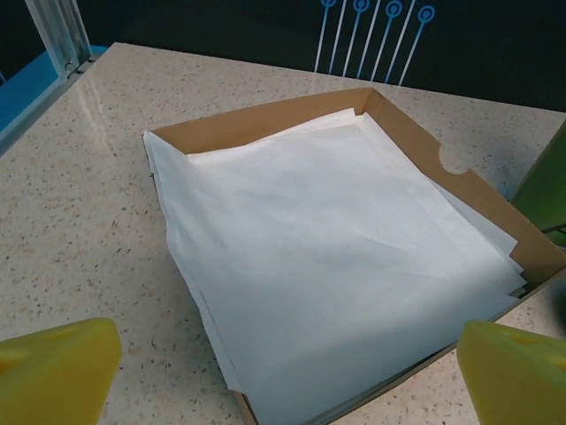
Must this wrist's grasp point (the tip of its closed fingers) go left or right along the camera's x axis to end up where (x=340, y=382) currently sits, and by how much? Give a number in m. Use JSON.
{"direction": "right", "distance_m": 0.029}

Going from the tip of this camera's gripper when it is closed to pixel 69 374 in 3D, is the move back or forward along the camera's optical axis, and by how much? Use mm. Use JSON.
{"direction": "back", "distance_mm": 19}

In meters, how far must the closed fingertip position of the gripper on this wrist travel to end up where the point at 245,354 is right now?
0.10

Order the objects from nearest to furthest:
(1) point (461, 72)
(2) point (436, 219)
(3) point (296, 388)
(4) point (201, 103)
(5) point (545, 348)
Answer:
(5) point (545, 348), (3) point (296, 388), (2) point (436, 219), (4) point (201, 103), (1) point (461, 72)

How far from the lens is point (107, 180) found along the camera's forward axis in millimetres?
290

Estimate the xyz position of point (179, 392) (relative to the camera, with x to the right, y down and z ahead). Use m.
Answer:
(-0.058, 0.102, 0.193)

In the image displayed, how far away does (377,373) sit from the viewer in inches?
7.40

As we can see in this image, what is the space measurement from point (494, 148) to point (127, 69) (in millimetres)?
429

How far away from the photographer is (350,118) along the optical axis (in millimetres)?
325

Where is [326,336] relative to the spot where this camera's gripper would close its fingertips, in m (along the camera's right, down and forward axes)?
(0.024, 0.037, 0.105)

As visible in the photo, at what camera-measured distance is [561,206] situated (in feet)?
0.83

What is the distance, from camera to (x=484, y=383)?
8.2 centimetres

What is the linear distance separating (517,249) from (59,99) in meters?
0.44

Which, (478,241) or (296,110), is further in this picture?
(296,110)

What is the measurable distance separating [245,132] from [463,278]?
0.20m

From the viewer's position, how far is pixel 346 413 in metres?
0.17

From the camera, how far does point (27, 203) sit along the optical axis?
10.50 inches

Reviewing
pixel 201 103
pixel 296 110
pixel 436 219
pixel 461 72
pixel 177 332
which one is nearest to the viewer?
pixel 177 332

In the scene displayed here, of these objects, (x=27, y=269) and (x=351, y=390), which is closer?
(x=351, y=390)

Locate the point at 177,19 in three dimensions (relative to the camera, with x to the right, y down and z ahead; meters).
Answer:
(-0.130, -0.236, 0.419)

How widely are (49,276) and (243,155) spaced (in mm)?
162

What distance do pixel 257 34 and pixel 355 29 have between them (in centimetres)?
11.7

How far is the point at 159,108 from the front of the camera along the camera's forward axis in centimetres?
36.1

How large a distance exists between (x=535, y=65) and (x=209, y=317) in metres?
0.47

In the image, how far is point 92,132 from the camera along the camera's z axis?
327 millimetres

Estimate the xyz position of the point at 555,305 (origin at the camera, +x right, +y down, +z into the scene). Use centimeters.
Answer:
(20.4, 7.0, 25.5)
